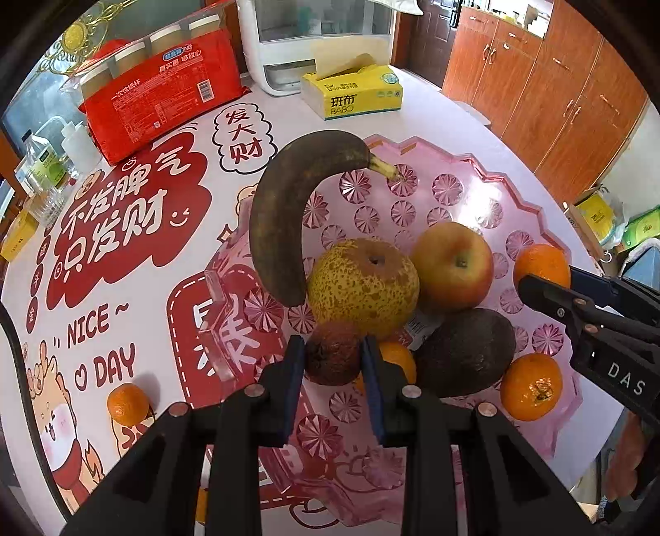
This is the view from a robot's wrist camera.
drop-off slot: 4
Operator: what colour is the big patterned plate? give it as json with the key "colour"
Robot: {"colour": "pink"}
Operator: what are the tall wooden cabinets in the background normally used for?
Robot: storing things
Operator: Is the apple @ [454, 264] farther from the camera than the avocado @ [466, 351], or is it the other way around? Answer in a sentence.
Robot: It would be the apple.
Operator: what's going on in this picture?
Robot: a black gripper is holding a small brown wrinkled fruit over a pink plate of assorted fruit on a table with a printed cover.
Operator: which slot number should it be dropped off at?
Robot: slot 4
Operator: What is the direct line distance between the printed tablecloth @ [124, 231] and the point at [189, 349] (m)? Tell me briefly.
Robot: Estimated: 0.192 m.
